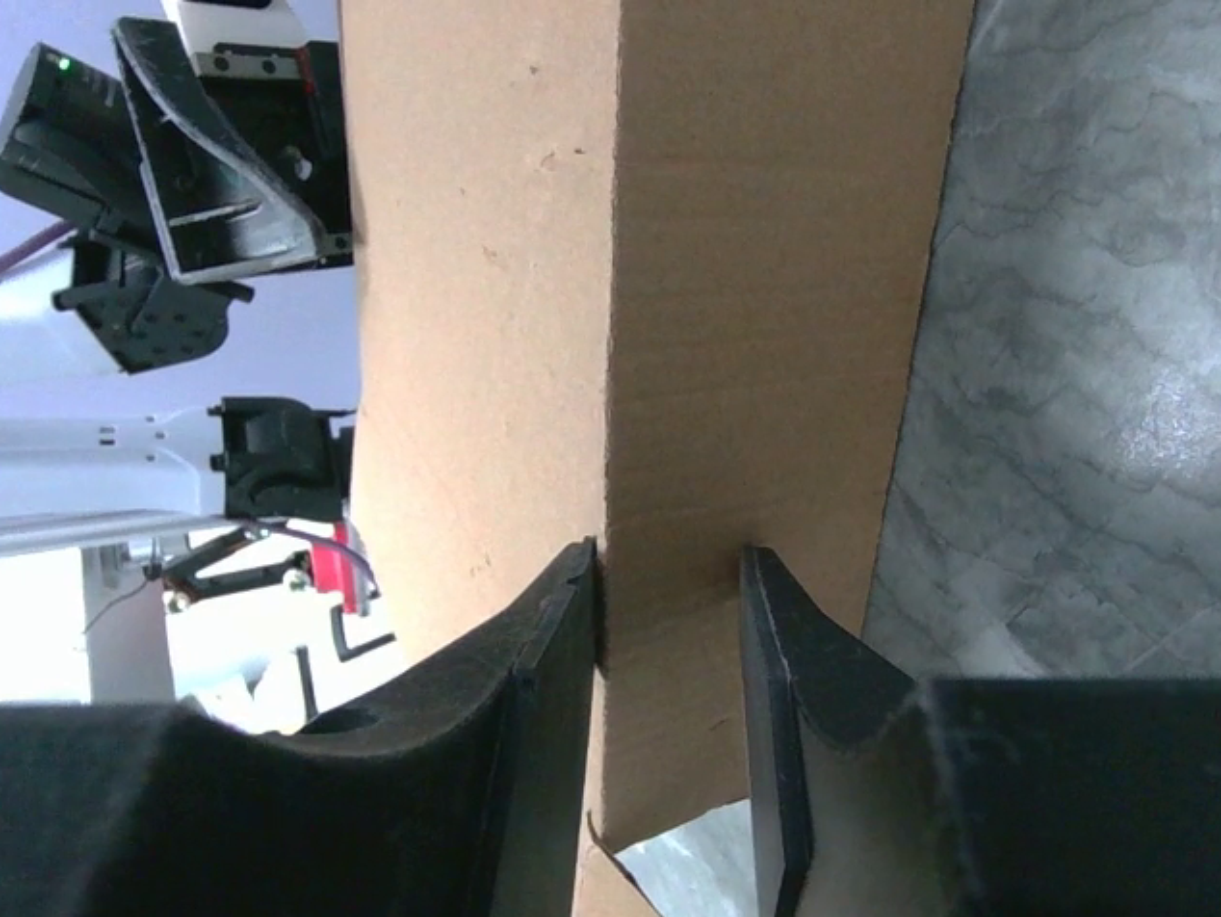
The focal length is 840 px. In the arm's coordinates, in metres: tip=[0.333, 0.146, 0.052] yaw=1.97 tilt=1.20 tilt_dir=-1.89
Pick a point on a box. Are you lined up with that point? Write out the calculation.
Box: at (651, 164)
Going straight down, the gripper lands at: (835, 537)
Error right in the picture: about 0.020 m, after correcting for the viewing angle (in raw pixels, the point is left of the landing spot)
Error up in the picture: about 0.064 m
Picture right, in the arm's axes = (cos(yaw), sin(yaw)) = (cos(1.97), sin(1.97)) = (-0.389, 0.921)
Picture up, in the arm's axes = (-sin(yaw), cos(yaw)) = (-0.921, -0.389)
Move = error right * picture right + error up * picture up = 0.020 * (-0.389, 0.921) + 0.064 * (-0.921, -0.389) = (-0.067, -0.006) m
New position = tip + move = (0.333, 0.146) + (-0.067, -0.006) = (0.266, 0.140) m
Length of the move = sqrt((-0.067)^2 + (-0.006)^2) = 0.067 m
Lined up (within 0.02 m)? 0.067 >= 0.02, so no
